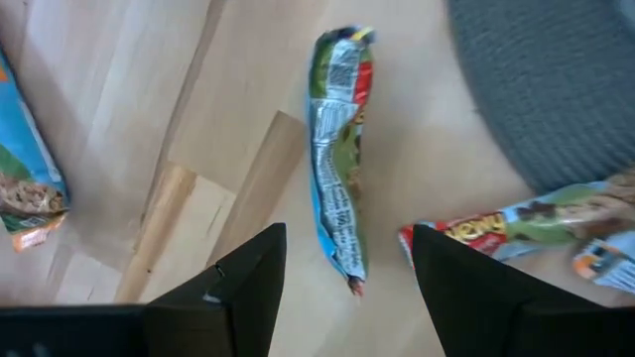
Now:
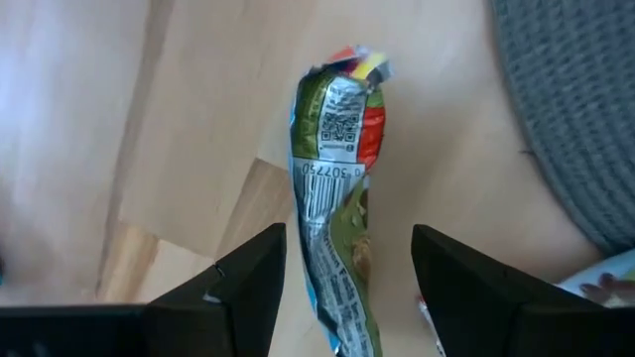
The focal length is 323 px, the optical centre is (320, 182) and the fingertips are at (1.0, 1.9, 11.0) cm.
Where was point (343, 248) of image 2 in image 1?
[341, 172]
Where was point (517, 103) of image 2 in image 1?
[468, 74]
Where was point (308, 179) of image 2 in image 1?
[318, 112]
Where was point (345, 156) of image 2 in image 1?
[345, 96]
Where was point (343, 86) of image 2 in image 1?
[345, 45]
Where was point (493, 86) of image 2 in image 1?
[451, 61]
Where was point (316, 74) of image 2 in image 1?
[326, 38]
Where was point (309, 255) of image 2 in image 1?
[316, 167]
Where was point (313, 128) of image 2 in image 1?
[323, 75]
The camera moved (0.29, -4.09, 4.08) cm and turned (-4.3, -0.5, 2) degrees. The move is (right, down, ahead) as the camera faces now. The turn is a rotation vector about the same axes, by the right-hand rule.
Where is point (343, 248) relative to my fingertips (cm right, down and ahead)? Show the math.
Same point in image 1: (341, 172)
Lens distortion: small
Without the rotation = (341, 172) rotated by (4.3, 0.5, -2) degrees = (343, 147)
Parallax in y = 147 - 248 = -101 px
Pixels from centre = 147 - 182 = -35 px
Depth = (focal length * move down - pixels from centre * move ahead) / parallax = (323 * (-4.09) - (-35) * 4.08) / (-101) = (-1321.07 - (-142.8)) / (-101) = -1178.27 / (-101) = 11.7 cm
Right of the camera = (x - centre x) * depth / focal length = (343 - 320) * 11.7 / 323 = 0.8 cm
Down from the camera = (y - centre y) * depth / focal length = (248 - 182) * 11.7 / 323 = 2.4 cm
Offset = (right, down, depth) - fingertips = (0.8, 2.4, 11.7) - (1.0, 1.9, 11.0) = (-0.2, 0.5, 0.7) cm
If I closed now, would that point be between the fingertips? maybe
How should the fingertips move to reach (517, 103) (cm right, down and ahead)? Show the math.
Same point in image 1: (468, 74)
Lens distortion: small
Without the rotation = (468, 74) rotated by (4.3, 0.5, -2) degrees = (471, 40)
Parallax in y = 40 - 103 = -63 px
Pixels from centre = 40 - 182 = -142 px
Depth = (focal length * move down - pixels from centre * move ahead) / parallax = (323 * (-4.09) - (-142) * 4.08) / (-63) = (-1321.07 - (-579.36)) / (-63) = -741.71 / (-63) = 11.8 cm
Right of the camera = (x - centre x) * depth / focal length = (517 - 320) * 11.8 / 323 = 7.2 cm
Down from the camera = (y - centre y) * depth / focal length = (103 - 182) * 11.8 / 323 = -2.9 cm
Offset = (right, down, depth) - fingertips = (7.2, -2.9, 11.8) - (1.0, 1.9, 11.0) = (6.2, -4.8, 0.8) cm
If I closed now, would that point be between the fingertips? no
